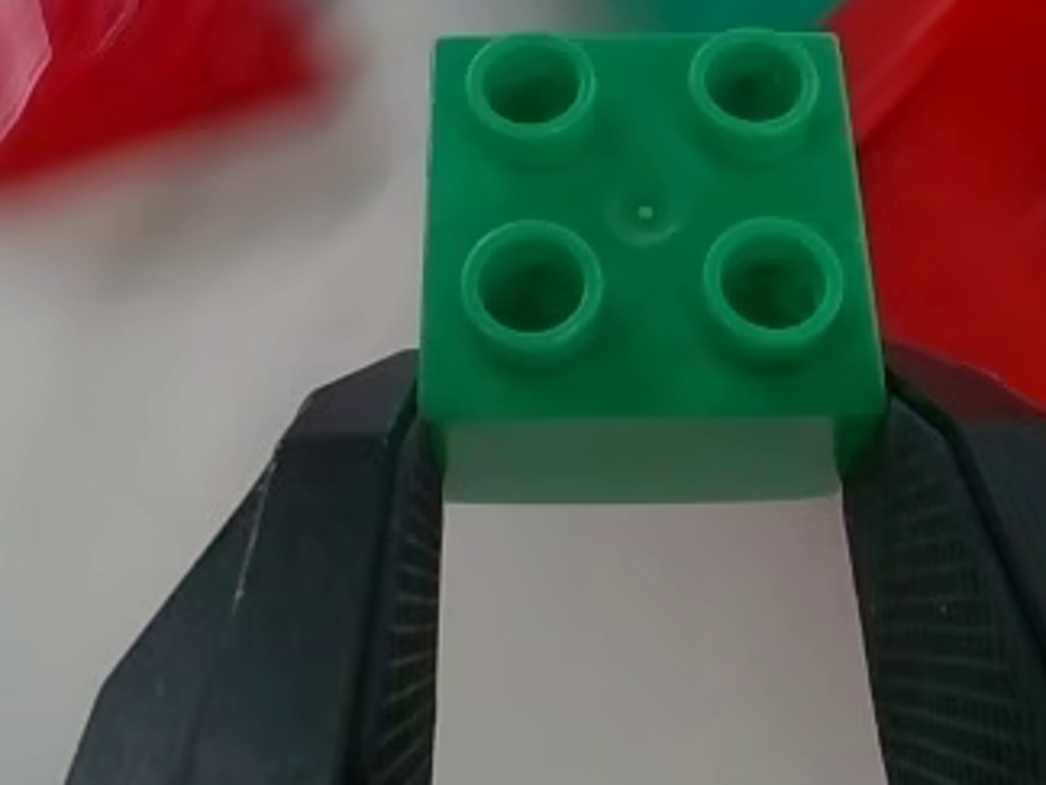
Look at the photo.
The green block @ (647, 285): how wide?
3 cm.
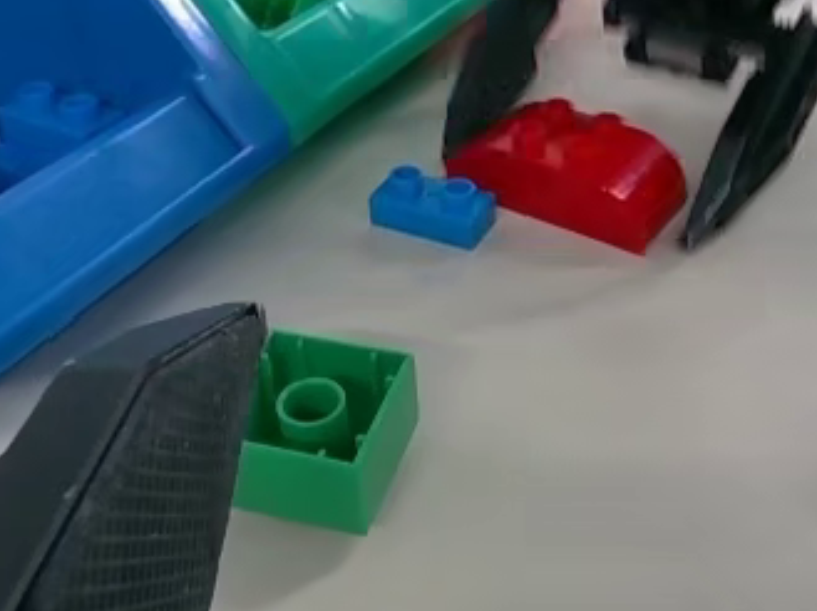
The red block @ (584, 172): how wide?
3 cm.
